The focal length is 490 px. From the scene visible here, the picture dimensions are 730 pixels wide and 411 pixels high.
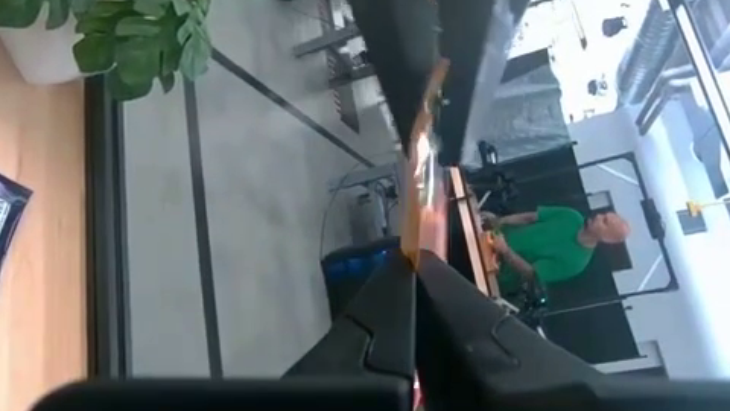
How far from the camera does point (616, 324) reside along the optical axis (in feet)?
9.822

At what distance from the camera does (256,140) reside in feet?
7.653

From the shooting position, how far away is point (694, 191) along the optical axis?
305.9 cm

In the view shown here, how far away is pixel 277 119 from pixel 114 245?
231.9cm

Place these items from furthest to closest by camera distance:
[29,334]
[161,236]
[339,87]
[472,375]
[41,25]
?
1. [339,87]
2. [161,236]
3. [29,334]
4. [41,25]
5. [472,375]

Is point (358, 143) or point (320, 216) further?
point (358, 143)

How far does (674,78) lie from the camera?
310.1 centimetres

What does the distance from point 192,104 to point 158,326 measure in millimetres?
867

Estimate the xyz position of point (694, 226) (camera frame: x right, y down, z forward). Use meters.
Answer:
(1.998, 0.123, 3.044)

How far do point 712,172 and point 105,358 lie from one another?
139.96 inches

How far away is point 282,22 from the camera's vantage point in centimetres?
299.6

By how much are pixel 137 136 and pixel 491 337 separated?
5.571 ft

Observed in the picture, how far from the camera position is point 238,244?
1992mm

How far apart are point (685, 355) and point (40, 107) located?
139.52 inches

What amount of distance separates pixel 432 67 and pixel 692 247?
3.526 meters

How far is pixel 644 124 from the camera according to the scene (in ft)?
10.374

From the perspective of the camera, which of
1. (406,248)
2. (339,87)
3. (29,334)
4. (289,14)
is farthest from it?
(339,87)

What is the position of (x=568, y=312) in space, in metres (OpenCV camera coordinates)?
(1.237, 0.653, 3.068)

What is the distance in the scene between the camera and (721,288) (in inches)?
117.08

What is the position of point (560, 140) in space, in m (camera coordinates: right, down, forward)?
(1.251, -0.417, 3.195)

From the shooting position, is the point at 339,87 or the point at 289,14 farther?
the point at 339,87

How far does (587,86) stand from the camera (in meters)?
3.248

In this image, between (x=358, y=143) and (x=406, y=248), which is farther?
(x=358, y=143)
